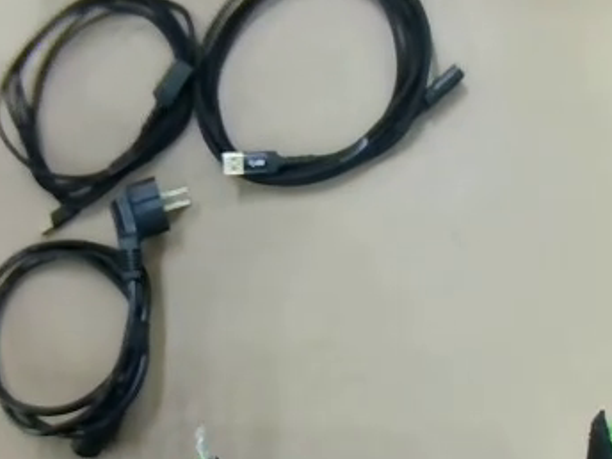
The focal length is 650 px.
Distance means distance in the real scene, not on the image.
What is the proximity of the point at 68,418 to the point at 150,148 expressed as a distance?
196 millimetres

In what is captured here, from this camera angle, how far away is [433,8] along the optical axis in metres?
0.41

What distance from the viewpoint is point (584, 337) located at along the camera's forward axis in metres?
0.34

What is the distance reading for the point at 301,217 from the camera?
1.317ft

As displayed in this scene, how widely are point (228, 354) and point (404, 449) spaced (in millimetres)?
123

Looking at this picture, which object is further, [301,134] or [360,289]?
[301,134]

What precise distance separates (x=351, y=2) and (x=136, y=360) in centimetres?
27.6

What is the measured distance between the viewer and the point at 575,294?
0.34 metres

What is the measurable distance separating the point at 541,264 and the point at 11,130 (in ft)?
1.37

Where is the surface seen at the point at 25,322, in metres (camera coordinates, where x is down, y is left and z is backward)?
(0.065, 0.209, -0.448)

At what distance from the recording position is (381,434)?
0.36m

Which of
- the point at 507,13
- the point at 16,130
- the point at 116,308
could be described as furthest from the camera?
the point at 16,130

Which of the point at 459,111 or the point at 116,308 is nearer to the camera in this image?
the point at 459,111

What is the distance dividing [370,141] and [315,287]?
0.308 ft

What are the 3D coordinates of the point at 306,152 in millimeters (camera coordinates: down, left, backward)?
(-50, -1, -411)

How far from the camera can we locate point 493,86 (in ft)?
1.27

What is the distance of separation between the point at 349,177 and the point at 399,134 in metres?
0.04

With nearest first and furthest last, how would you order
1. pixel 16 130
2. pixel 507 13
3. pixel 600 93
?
pixel 600 93, pixel 507 13, pixel 16 130

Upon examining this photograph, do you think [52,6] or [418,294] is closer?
[418,294]

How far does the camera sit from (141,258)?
1.315 feet

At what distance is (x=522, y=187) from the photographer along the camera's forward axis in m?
0.37

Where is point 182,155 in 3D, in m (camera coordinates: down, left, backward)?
(-0.052, 0.084, -0.438)

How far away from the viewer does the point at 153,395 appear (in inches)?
15.88
